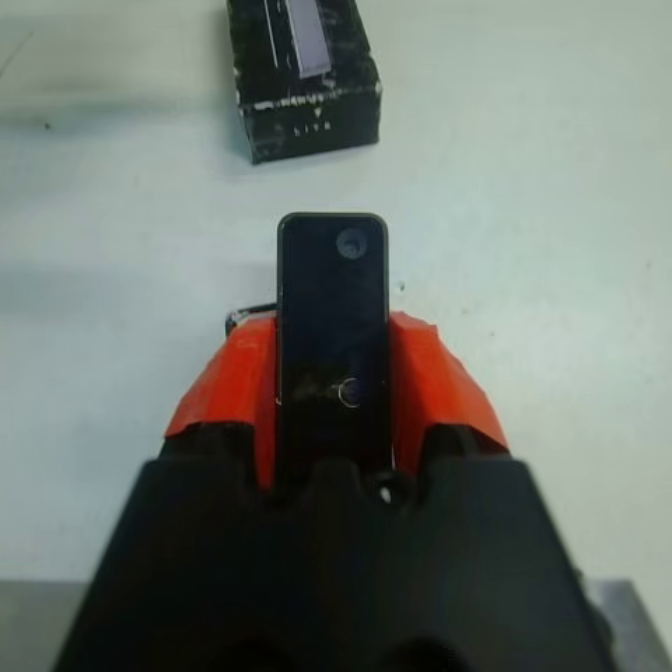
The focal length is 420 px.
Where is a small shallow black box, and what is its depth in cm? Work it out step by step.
Pixel: (307, 80)
Opposite edges: (236, 83), (371, 59)
Span in the image = √((371 − 236)² + (83 − 59)²) = 137 px
Real span ≈ 5.2 cm
Distance from the camera = focal length × real span / span in the image = 420 × 5.2 / 137 = 15.9 cm
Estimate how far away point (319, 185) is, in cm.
16.9
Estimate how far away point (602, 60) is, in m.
0.18
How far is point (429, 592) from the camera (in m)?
0.05
